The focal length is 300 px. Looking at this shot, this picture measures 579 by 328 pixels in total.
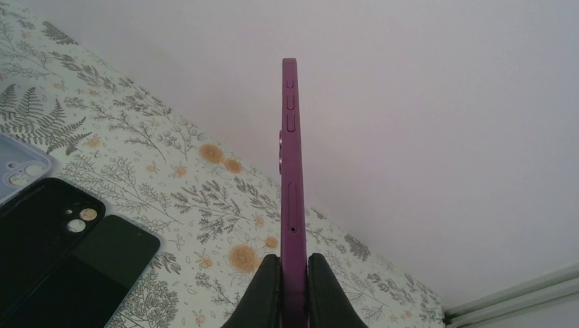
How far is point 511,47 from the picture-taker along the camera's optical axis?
32.0 cm

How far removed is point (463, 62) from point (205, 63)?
34.1 centimetres

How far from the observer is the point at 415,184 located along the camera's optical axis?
0.45 metres

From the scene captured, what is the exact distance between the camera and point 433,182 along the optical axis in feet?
1.44

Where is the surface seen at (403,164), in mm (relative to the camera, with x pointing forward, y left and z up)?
(438, -165, -1)

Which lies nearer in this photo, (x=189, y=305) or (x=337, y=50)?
(x=189, y=305)

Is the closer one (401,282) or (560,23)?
(560,23)

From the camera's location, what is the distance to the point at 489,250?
0.47m

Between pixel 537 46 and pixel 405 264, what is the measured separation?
39.0 centimetres

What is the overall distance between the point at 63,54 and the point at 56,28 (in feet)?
0.21

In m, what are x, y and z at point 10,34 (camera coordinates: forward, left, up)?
(0.438, 0.403, 0.186)

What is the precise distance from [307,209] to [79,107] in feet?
1.24

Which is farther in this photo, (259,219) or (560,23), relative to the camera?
(259,219)

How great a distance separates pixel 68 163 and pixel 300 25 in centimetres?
33.0

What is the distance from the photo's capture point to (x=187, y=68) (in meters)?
0.46

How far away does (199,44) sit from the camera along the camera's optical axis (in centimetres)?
43.2

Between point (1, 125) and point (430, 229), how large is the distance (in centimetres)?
60.1

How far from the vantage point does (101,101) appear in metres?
0.45

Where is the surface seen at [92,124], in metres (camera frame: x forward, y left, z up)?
(0.416, 0.272, 0.054)

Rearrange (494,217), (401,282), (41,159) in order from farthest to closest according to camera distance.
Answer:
(401,282) → (494,217) → (41,159)

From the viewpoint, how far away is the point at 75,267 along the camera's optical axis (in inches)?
11.78

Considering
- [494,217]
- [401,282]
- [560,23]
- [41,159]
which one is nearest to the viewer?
[560,23]

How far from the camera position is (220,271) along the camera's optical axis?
0.38 metres
